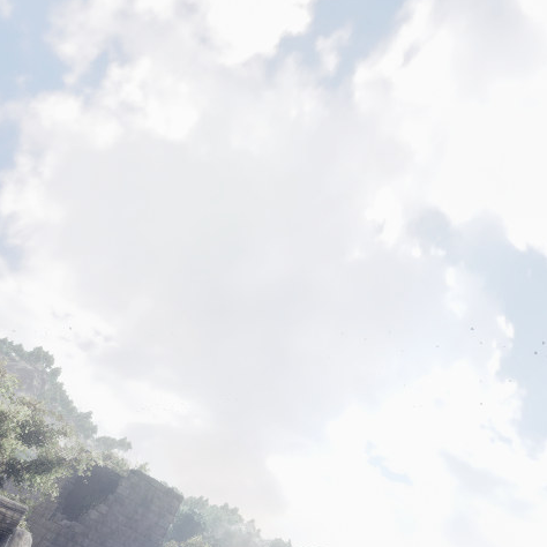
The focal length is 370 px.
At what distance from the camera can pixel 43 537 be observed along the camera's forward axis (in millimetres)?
19330

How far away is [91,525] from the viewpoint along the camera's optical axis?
19.7m

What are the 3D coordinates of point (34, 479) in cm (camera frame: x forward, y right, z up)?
(1443, -949, -839)

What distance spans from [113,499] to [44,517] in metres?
4.29

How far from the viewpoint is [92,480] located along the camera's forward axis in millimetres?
25258

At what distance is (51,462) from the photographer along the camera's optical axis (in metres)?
13.8

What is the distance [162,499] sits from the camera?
22671 mm

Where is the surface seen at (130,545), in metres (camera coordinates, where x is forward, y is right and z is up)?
(20.62, -8.36, -16.27)

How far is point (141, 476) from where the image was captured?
22356 millimetres

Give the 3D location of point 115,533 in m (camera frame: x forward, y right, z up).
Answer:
(20.34, -9.07, -15.30)

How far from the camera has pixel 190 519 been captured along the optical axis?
144 feet

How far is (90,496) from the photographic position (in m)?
24.5

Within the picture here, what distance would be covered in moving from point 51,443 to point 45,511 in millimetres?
10885

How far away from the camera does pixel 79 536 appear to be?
63.0ft
